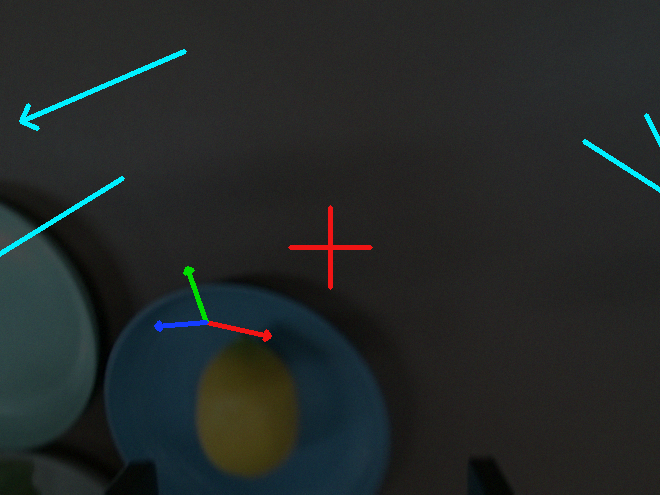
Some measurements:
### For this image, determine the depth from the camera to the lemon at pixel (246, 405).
304 millimeters

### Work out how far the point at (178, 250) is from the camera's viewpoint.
359 millimeters

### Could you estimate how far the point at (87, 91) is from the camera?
348 millimeters

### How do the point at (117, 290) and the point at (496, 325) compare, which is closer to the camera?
The point at (496, 325)

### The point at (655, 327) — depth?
300 millimeters

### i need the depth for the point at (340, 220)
330 millimeters

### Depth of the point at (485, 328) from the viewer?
324 millimeters

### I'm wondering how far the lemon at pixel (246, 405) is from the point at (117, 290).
140 millimeters

